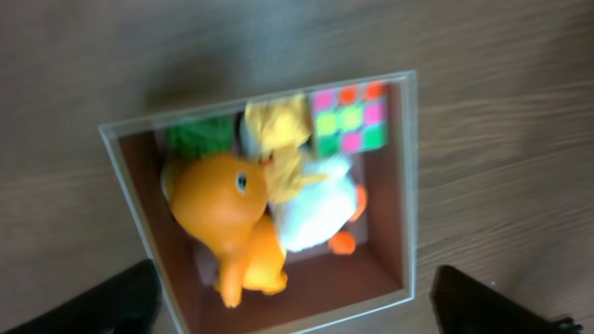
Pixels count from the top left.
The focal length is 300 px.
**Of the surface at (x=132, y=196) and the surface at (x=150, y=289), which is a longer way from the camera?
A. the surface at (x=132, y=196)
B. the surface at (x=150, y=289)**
A.

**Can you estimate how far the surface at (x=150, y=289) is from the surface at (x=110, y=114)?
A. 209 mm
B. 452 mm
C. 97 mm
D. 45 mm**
A.

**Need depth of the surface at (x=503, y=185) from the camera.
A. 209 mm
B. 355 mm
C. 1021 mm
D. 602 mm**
B.

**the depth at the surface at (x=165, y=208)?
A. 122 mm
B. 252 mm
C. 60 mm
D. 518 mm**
B.

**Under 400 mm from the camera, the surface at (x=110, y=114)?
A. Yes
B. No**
A.

